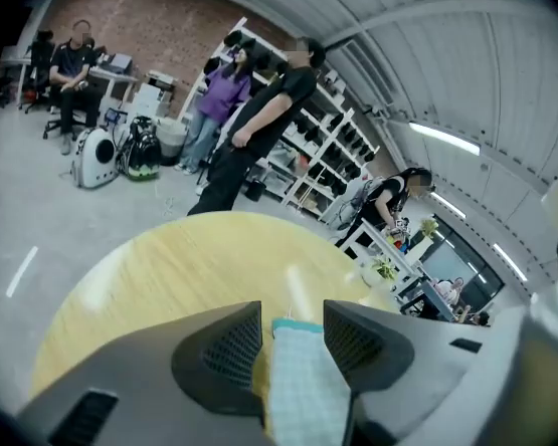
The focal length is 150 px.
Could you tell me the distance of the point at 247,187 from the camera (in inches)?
92.08

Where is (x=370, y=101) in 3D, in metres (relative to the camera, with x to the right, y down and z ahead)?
(1.668, -2.326, 2.159)

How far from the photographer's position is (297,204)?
2.756m

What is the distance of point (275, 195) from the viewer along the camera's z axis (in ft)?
9.499

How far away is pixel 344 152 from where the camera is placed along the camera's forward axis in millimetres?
2393

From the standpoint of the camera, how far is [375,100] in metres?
2.023

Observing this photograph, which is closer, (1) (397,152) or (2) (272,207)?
(2) (272,207)

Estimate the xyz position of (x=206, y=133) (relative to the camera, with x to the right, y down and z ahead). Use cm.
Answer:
(-81.2, -99.6, 149.7)

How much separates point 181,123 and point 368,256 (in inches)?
107.18

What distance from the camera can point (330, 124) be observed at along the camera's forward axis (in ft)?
6.762

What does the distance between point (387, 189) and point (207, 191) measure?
1.446 metres

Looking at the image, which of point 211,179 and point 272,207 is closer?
point 211,179

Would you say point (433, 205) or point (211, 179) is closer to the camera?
point (211, 179)

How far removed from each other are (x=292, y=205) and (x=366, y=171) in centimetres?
174.1

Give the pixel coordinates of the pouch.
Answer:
[299,383]

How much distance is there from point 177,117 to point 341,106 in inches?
114.61

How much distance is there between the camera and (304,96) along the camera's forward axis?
2.384ft

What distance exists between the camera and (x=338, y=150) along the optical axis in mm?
2302
